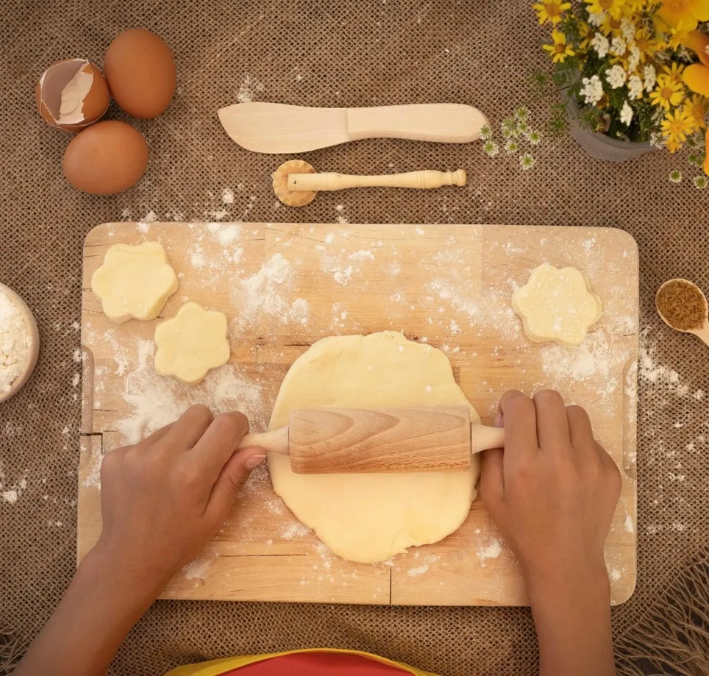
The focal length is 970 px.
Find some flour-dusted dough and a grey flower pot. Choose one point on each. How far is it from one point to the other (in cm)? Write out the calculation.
Flour-dusted dough: pixel (372, 496), depth ≈ 61.4 cm
Grey flower pot: pixel (602, 140), depth ≈ 62.0 cm
Offset in the image plane ≈ 27.1 cm
Depth offset = 62.0 − 61.4 = 0.6 cm
Total distance = √(offset in the image plane² + depth offset²) = √(27.1² + 0.6²) = 27.1 cm
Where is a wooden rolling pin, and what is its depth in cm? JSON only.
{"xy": [378, 439], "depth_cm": 58.5}
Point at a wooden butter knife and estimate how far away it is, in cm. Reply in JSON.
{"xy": [346, 123], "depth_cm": 65.5}
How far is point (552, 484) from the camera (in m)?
0.601
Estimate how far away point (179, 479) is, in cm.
59.9
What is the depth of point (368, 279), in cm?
63.4
